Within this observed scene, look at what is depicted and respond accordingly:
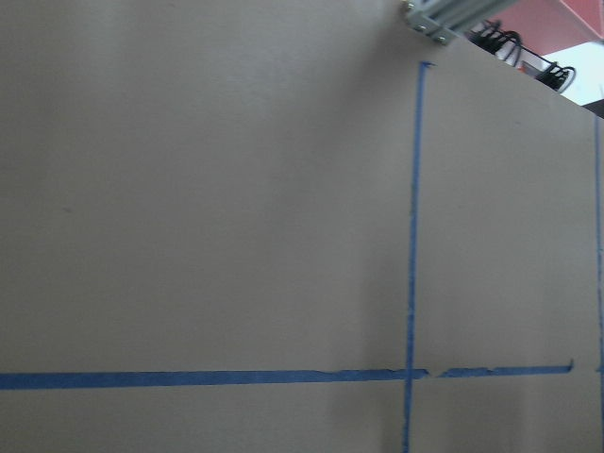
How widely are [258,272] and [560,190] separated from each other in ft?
1.619

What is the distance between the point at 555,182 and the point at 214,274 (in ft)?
1.709

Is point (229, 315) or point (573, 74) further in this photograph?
point (573, 74)

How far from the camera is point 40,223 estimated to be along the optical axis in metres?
0.283

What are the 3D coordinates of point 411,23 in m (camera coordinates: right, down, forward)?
(0.120, -0.226, 0.481)

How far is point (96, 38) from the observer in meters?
0.314

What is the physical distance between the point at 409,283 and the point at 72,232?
311mm

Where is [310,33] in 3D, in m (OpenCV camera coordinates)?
(0.007, -0.185, 0.416)

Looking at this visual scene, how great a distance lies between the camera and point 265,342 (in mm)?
359

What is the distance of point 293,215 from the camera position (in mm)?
385

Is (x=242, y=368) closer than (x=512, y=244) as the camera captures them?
Yes

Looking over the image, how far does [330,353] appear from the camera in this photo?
1.283 feet

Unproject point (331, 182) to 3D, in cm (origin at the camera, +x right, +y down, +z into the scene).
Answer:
(2.7, -4.4, 41.2)

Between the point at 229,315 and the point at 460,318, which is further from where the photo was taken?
the point at 460,318

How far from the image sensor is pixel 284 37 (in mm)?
400

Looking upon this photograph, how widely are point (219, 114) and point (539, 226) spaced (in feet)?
1.502

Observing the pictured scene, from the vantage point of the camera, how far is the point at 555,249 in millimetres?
604

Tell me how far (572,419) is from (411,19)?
0.550 m

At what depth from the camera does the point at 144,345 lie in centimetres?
30.9

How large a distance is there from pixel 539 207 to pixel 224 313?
1.531 ft

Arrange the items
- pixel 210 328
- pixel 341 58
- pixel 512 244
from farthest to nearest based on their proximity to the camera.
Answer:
1. pixel 512 244
2. pixel 341 58
3. pixel 210 328

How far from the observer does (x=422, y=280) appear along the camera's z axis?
1.513 feet

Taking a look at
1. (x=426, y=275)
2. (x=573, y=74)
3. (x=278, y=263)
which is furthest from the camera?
(x=573, y=74)
